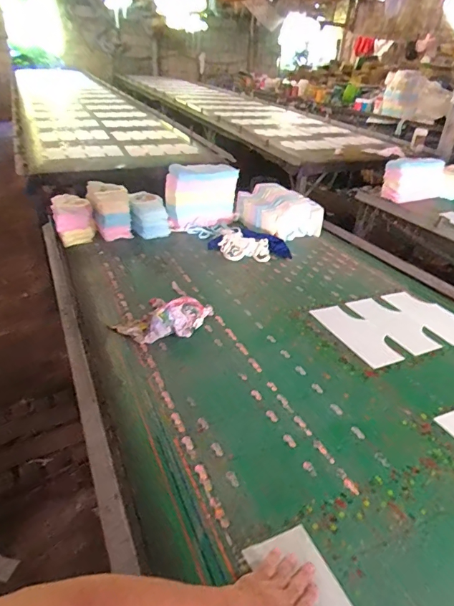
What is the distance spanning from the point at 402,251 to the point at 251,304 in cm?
119.3

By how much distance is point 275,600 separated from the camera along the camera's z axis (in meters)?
0.55

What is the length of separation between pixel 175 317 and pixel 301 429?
45.9 centimetres

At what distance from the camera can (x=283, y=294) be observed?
4.637 ft

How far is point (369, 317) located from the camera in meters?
1.29

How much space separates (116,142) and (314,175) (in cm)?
128.1

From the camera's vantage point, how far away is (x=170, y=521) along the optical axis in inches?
28.07

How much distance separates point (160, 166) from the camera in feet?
8.39

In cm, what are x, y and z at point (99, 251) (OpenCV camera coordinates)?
(-49.9, -20.1, 161.6)

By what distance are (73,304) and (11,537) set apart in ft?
3.01

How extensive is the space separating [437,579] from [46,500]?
1453 millimetres

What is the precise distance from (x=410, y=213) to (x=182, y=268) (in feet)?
4.02

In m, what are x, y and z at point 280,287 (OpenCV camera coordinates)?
(0.188, -0.054, 1.453)

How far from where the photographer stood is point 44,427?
1856 mm

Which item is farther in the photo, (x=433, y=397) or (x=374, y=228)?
(x=374, y=228)

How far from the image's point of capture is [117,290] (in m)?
1.37

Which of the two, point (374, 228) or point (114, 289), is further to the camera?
point (374, 228)

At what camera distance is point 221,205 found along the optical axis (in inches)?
72.63

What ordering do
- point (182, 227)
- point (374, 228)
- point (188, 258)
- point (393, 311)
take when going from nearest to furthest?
point (393, 311) → point (188, 258) → point (182, 227) → point (374, 228)

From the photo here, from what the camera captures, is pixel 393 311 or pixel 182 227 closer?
pixel 393 311

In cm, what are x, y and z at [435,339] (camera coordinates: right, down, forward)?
(60.5, 10.5, 119.7)

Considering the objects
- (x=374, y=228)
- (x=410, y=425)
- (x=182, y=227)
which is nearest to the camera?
(x=410, y=425)

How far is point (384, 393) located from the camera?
1004 mm
